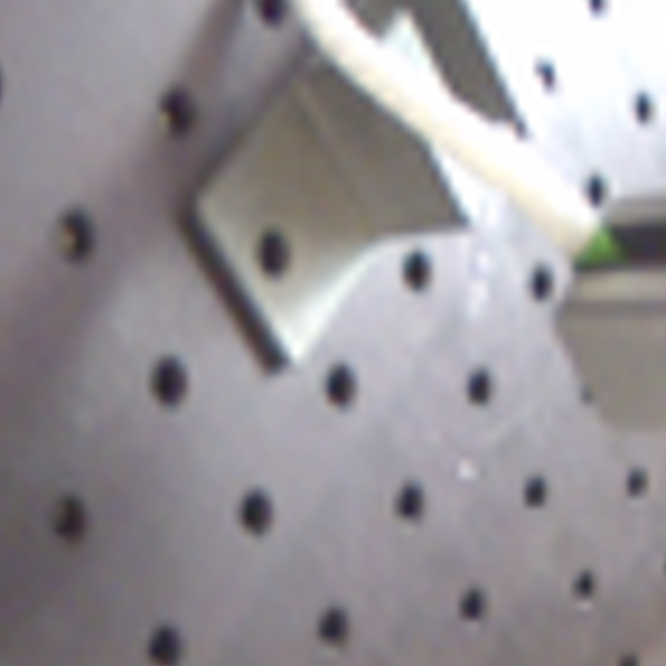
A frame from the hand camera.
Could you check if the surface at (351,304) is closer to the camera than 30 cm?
yes
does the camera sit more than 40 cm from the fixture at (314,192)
no
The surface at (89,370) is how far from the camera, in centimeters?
around 16.2 cm
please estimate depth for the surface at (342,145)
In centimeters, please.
around 17.9 cm
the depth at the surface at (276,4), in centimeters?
around 18.4 cm
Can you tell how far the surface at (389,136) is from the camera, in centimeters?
around 16.9 cm
